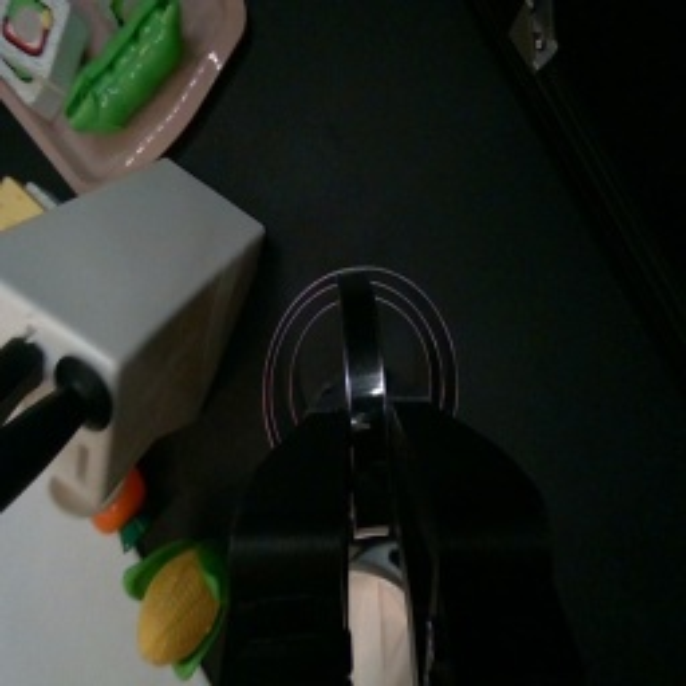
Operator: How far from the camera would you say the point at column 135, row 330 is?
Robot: roughly 18.3 cm
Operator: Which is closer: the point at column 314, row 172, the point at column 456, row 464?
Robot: the point at column 456, row 464
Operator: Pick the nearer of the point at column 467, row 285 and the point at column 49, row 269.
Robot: the point at column 49, row 269
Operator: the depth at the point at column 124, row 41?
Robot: roughly 27.0 cm
